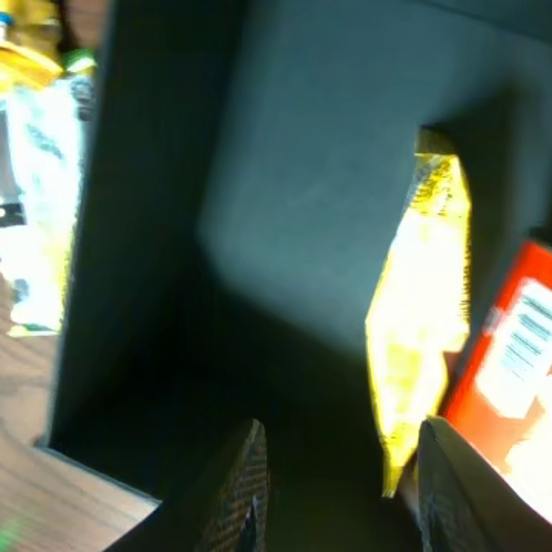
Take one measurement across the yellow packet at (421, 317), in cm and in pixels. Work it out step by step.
Real size ≈ 3.3 cm
Endpoints: (371, 303), (468, 331)
Size in pixels = √((468 − 371)² + (331 − 303)²) = 101 px
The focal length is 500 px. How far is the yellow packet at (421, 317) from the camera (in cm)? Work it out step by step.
Depth = focal length × real size ÷ size in pixels = 500 × 3.3 ÷ 101 = 16.3 cm
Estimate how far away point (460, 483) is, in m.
0.067
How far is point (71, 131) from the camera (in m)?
0.205
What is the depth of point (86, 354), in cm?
16.7
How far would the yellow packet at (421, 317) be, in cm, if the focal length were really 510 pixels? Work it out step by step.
Depth = focal length × real size ÷ size in pixels = 510 × 3.3 ÷ 101 = 16.7 cm
